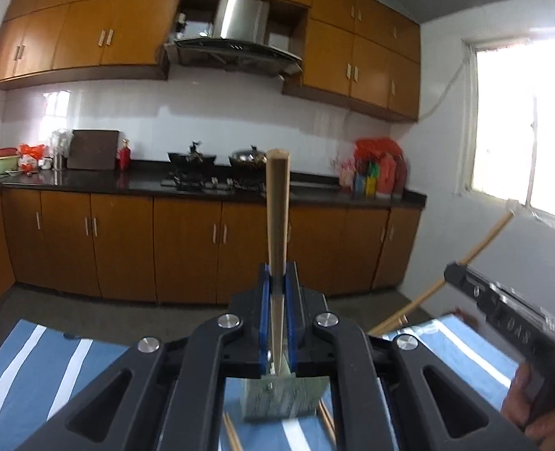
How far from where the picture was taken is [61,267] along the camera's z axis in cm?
118.1

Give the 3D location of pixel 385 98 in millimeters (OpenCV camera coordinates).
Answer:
(834, -961, 1691)

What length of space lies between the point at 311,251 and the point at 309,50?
52.74 inches

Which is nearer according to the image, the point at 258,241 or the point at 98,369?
the point at 98,369

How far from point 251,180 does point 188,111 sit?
0.709 m

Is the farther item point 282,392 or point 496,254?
point 496,254

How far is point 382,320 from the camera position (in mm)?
1651

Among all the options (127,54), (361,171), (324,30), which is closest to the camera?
(127,54)

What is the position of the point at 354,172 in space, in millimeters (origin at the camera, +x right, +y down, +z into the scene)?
(642, -436, 2070)

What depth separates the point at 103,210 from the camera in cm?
118.2

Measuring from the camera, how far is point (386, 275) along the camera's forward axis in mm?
1939

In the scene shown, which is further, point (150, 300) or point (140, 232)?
point (150, 300)

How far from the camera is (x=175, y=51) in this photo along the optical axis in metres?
1.236

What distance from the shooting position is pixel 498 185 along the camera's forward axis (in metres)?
1.295

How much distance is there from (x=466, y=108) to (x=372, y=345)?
2079mm

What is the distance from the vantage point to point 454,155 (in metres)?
1.534

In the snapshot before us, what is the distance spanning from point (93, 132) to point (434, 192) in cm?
261.3

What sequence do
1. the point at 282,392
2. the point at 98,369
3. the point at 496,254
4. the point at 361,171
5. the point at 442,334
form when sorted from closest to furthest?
the point at 282,392 → the point at 98,369 → the point at 442,334 → the point at 496,254 → the point at 361,171

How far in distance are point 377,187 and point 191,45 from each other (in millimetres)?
1702

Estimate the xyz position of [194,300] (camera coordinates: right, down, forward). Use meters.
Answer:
(-0.518, 0.477, 1.524)

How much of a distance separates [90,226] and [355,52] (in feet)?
6.837

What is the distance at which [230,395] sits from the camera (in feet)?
1.252

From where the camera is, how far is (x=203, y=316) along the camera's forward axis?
1.502m
